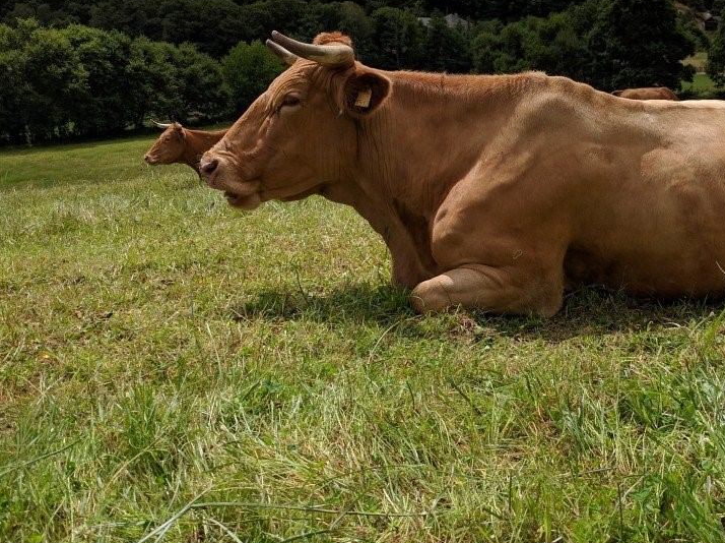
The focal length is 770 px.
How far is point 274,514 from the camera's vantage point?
2767 millimetres

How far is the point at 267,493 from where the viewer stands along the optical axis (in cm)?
287

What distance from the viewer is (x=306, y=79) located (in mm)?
6050

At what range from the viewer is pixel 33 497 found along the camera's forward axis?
3.06 metres

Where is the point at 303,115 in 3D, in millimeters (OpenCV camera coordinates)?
(-460, -1229, 6053)

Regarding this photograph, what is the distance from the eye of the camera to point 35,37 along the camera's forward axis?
3053 inches

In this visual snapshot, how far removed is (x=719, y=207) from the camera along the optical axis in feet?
16.6

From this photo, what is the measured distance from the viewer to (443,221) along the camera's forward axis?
18.3 ft

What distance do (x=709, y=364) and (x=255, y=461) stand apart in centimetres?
213

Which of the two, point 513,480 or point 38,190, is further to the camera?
point 38,190

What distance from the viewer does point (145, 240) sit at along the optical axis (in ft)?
28.9

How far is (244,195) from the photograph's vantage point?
6.14 metres

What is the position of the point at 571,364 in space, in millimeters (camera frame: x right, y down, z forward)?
(1106, 491, 4015)

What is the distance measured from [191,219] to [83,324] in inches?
194

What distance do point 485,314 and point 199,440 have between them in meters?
2.47

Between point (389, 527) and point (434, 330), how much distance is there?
2.38 m

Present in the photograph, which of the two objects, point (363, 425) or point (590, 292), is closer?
point (363, 425)

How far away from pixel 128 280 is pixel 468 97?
328 centimetres

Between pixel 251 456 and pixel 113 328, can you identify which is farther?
pixel 113 328

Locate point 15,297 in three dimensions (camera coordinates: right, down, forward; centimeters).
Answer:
(-276, 19, 655)

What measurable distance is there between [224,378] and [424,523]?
191 centimetres

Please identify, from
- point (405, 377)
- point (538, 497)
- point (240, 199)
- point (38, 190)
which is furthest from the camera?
point (38, 190)

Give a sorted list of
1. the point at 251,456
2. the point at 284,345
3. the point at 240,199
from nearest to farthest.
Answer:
1. the point at 251,456
2. the point at 284,345
3. the point at 240,199
